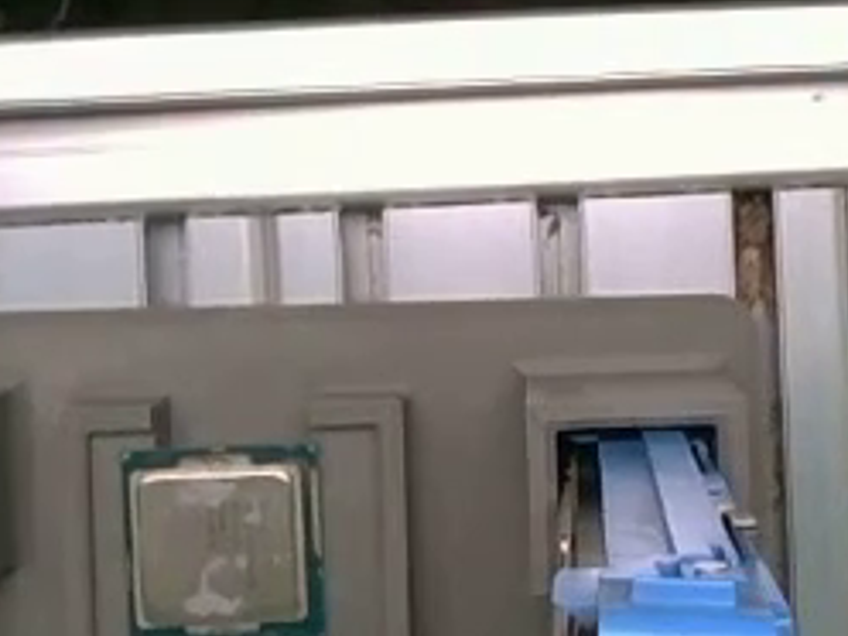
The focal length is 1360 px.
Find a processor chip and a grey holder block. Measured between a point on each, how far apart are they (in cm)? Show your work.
Processor chip: at (223, 545), depth ≈ 25.4 cm
Grey holder block: at (360, 432), depth ≈ 25.9 cm
Difference across the image ≈ 3.2 cm
Depth difference = 25.9 − 25.4 = 0.5 cm
Distance = √(difference across the image² + depth difference²) = √(3.2² + 0.5²) = 3.2 cm
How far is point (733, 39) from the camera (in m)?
0.277
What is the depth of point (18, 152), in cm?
27.3
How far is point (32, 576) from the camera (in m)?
0.263
